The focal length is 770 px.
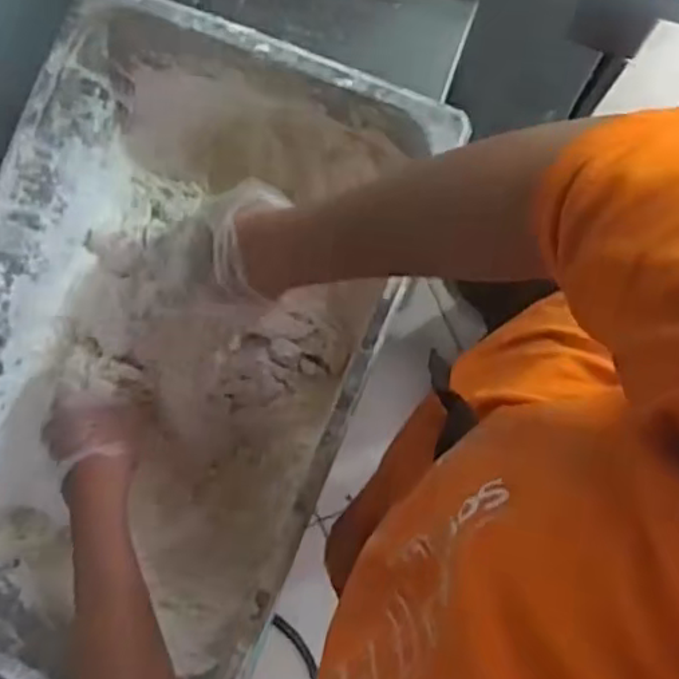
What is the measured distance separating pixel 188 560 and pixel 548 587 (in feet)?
1.615

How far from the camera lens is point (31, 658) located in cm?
60.8

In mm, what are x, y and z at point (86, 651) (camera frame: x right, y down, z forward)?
(-173, 213, 525)

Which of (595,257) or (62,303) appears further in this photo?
(62,303)

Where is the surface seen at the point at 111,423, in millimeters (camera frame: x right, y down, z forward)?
(-185, 68, 621)

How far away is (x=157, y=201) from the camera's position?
2.364ft

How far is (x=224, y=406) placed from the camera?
70.2 cm

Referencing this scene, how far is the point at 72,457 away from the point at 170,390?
117 mm

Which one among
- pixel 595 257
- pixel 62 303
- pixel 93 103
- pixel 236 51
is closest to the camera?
pixel 595 257

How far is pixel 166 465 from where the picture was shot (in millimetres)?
701

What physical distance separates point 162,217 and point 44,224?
0.109 m

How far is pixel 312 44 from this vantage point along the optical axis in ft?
2.367

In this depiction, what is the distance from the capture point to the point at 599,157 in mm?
325

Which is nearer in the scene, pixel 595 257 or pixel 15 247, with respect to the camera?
pixel 595 257

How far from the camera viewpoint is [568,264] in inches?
13.09

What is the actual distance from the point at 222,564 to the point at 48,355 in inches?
9.99

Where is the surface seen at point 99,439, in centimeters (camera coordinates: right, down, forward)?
(-19.3, 8.1, 61.6)

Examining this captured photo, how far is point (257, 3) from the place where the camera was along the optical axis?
71.4 cm

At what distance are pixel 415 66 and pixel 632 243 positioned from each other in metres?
0.478

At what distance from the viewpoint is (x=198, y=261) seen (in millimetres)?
576

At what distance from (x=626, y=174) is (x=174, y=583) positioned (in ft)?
1.813

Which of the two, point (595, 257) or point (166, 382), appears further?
point (166, 382)

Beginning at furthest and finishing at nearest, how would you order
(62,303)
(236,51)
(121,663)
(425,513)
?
1. (62,303)
2. (236,51)
3. (121,663)
4. (425,513)
